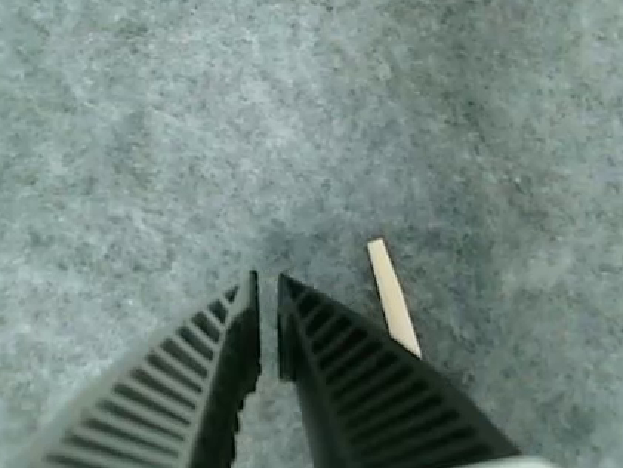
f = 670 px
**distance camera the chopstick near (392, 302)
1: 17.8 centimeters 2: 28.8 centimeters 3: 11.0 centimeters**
1

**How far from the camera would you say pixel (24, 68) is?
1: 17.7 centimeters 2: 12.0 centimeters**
1

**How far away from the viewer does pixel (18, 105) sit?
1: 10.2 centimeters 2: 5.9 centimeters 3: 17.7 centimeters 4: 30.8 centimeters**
3

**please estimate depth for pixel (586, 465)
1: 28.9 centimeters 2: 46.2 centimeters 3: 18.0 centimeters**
3

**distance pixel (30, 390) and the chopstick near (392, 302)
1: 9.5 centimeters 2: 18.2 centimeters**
1

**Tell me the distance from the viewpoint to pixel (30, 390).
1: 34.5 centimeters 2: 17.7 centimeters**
2

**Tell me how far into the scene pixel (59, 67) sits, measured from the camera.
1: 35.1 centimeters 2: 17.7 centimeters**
2

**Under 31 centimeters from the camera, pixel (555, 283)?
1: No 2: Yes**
2

